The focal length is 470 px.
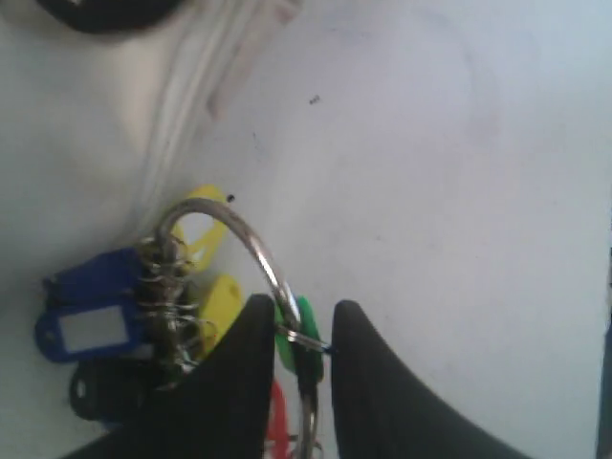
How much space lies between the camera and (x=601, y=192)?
1.165 feet

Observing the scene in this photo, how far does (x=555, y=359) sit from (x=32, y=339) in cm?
31.0

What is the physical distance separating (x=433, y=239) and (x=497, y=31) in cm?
15.3

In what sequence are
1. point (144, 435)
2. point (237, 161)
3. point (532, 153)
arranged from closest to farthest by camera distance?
point (144, 435) → point (237, 161) → point (532, 153)

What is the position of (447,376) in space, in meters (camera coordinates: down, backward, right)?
(0.099, -0.281, 0.084)

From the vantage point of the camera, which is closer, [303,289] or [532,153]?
[303,289]

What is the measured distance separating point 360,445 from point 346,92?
218 mm

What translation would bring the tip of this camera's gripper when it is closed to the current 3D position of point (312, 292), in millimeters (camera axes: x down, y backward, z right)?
(12, -127, 4)

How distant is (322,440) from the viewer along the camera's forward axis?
23.8 centimetres

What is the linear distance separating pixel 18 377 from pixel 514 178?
0.977 ft

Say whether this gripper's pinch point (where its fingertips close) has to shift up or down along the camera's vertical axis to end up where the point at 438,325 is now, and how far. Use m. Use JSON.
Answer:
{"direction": "down", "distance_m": 0.037}

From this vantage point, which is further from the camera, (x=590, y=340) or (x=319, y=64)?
(x=590, y=340)

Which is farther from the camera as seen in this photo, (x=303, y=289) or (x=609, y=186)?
(x=609, y=186)

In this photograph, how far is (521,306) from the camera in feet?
1.021

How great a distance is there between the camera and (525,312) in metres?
0.312

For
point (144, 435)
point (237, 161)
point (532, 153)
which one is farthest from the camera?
point (532, 153)

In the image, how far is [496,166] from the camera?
311 mm

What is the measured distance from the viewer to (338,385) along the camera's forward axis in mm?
99

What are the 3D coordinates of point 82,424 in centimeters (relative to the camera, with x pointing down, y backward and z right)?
(8.6, -19.1, -8.9)

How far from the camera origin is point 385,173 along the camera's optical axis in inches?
10.76

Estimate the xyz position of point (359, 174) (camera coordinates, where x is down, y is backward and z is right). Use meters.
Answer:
(-0.020, -0.266, 0.031)

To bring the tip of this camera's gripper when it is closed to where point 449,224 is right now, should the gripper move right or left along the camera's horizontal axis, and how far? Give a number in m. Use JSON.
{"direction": "right", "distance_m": 0.090}

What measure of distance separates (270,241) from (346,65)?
0.110 meters

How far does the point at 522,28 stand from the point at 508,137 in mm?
81

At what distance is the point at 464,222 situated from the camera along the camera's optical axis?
0.296m

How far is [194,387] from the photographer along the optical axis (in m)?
0.076

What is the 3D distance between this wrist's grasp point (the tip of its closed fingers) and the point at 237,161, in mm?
131
